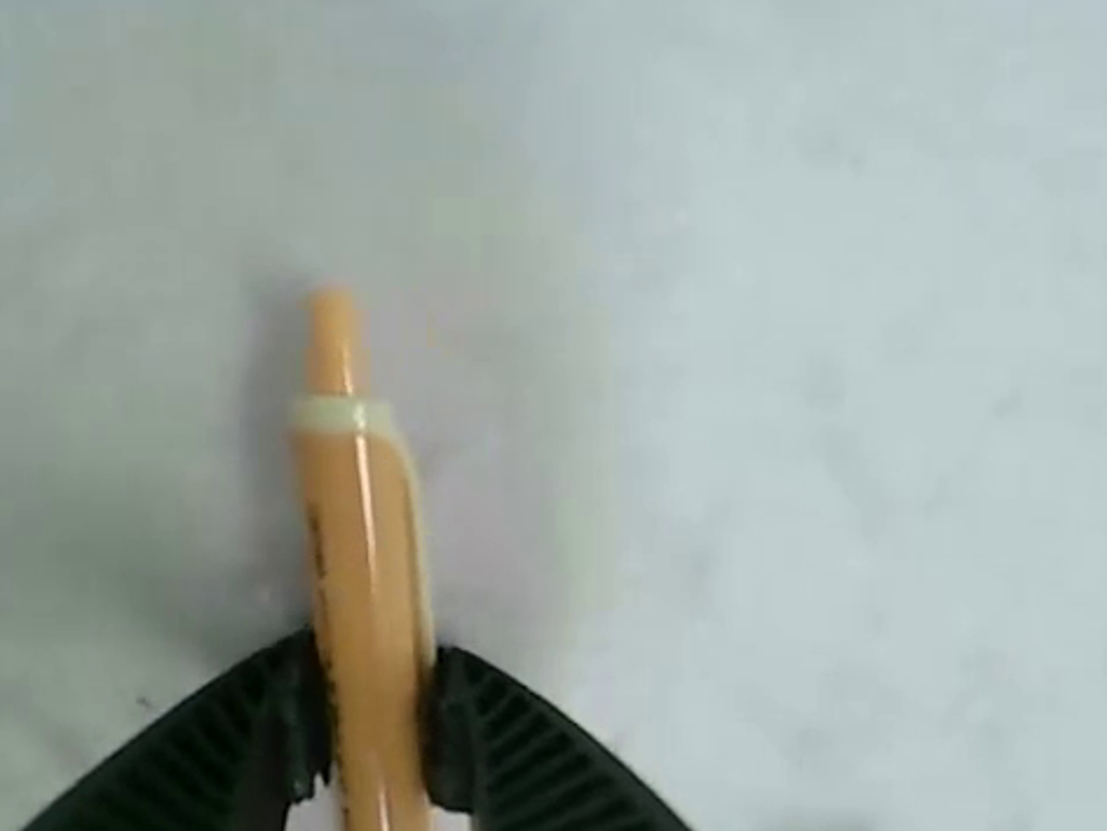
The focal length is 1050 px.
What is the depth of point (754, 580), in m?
0.15
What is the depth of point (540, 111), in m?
0.13
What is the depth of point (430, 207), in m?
0.13
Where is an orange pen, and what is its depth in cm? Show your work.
Pixel: (355, 522)
Opposite edges: (329, 680), (430, 669)
Size in the image = √((430 − 329)² + (680 − 669)²) = 102 px
True size ≈ 1.3 cm
Distance = focal length × true size / size in the image = 1050 × 1.3 / 102 = 13.4 cm
